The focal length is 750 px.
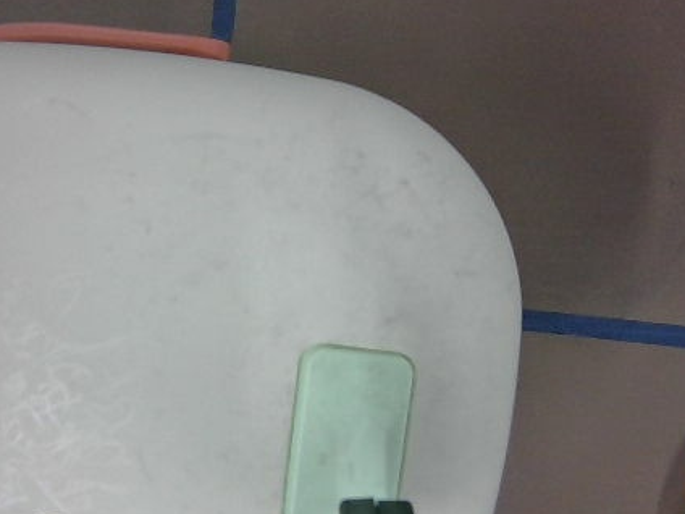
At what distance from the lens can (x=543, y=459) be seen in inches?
14.11

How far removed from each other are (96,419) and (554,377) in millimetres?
243

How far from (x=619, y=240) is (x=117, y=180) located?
0.826ft

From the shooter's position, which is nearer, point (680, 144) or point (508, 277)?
point (508, 277)

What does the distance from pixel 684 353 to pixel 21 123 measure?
11.92 inches

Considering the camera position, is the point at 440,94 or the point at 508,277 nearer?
the point at 508,277

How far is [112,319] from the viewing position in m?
0.165

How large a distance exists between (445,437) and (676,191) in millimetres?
223

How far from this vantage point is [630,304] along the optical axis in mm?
347

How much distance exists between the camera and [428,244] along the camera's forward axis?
0.540 feet

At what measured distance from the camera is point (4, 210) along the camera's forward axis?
16.5 cm

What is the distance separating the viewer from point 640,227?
13.47 inches

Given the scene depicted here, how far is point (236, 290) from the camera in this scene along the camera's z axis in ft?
0.537

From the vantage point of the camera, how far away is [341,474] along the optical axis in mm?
169

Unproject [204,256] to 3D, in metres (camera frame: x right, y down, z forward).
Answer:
(-0.030, 0.000, 0.163)

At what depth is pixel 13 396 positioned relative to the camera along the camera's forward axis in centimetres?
16.8

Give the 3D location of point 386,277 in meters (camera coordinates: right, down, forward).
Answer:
(0.010, 0.004, 0.164)

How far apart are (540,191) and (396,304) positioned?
19.9cm

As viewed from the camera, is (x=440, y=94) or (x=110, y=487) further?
(x=440, y=94)

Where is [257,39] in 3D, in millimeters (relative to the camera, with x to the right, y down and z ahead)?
(-39, -99, 342)

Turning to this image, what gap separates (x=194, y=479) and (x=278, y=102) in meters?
0.087
